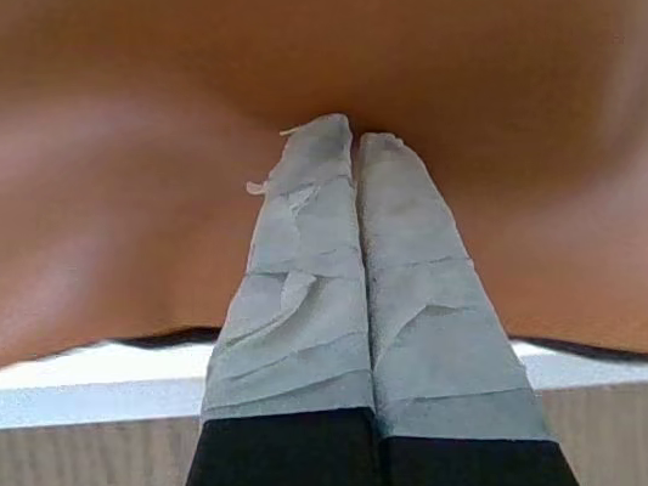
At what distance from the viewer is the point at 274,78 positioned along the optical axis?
0.152 metres

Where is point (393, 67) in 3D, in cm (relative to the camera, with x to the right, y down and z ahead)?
(1.3, -3.5, 15.5)

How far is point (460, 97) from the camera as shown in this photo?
0.530 feet

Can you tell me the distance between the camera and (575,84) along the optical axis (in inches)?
6.37

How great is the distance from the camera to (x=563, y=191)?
0.175 metres

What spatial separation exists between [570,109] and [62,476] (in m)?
0.253

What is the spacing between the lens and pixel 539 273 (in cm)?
18.3

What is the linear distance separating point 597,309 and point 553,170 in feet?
0.124

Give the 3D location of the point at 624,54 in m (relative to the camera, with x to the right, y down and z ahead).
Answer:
(0.059, -0.037, 0.156)

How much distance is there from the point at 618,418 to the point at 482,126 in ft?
0.898

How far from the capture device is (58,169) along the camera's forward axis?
5.76 inches

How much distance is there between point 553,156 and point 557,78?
0.74 inches

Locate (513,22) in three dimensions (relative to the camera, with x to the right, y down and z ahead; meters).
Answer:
(0.036, -0.042, 0.149)

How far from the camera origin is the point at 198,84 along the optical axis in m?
0.149

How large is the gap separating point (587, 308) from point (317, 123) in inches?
3.17

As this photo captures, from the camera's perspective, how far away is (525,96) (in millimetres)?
163

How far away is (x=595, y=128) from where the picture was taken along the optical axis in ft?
0.547
